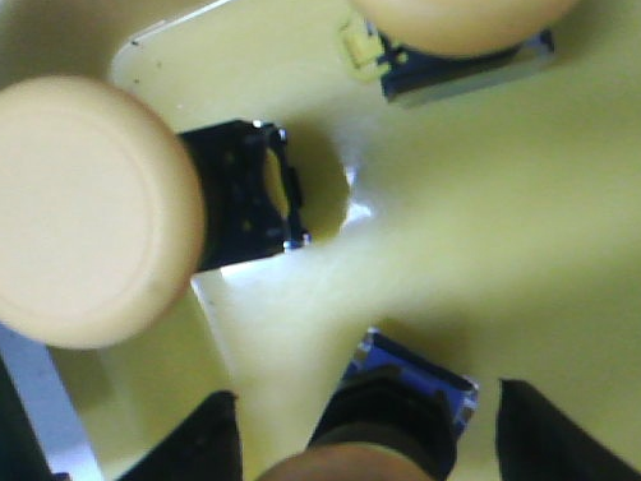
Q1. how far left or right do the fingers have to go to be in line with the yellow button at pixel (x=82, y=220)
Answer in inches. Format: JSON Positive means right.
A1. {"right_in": -1.6}

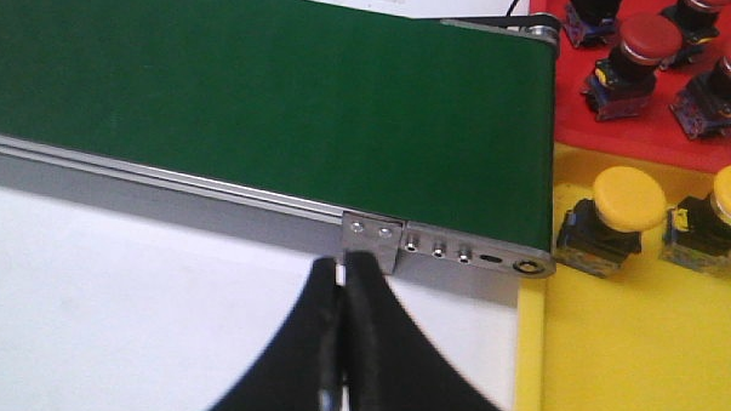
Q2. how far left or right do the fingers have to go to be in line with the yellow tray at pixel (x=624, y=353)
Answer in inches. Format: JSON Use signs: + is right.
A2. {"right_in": 6.3}

